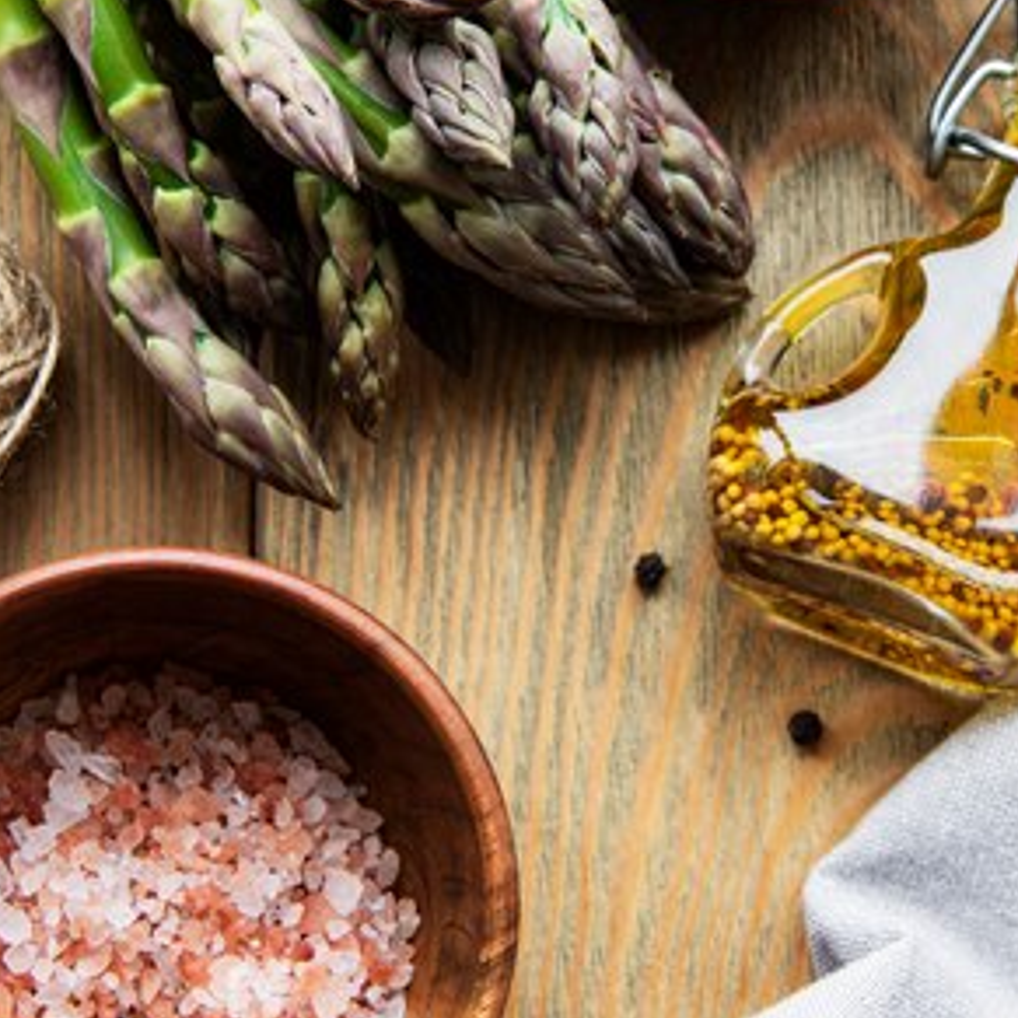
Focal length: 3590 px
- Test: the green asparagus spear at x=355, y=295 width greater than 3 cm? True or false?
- False
